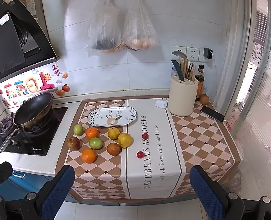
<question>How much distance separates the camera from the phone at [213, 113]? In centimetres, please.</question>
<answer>75.6 cm.</answer>
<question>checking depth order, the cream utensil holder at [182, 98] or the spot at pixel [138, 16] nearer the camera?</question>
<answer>The spot at pixel [138, 16].</answer>
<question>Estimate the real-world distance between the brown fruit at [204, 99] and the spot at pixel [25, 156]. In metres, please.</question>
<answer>1.133 m.</answer>
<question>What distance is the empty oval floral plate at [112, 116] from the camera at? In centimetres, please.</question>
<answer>77.2 cm.</answer>
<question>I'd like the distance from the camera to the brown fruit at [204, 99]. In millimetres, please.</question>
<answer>817 mm.</answer>
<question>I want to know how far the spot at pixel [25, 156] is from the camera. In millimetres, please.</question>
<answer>565 mm.</answer>
